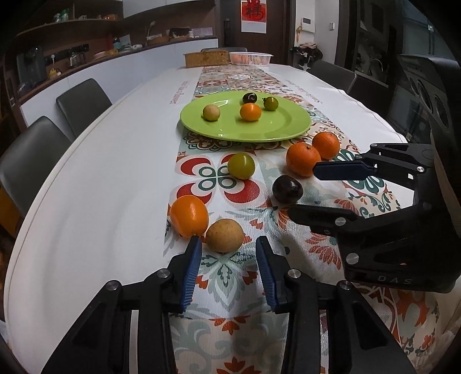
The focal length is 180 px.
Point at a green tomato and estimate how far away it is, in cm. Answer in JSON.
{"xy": [241, 165], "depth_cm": 17.6}
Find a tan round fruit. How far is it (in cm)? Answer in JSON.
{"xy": [224, 235], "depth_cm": 12.3}
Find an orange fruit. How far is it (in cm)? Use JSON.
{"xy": [188, 212], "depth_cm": 13.2}
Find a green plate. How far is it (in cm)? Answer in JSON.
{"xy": [290, 121], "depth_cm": 26.5}
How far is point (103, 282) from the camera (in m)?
0.113
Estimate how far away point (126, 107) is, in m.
0.408
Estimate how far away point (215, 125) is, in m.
0.260
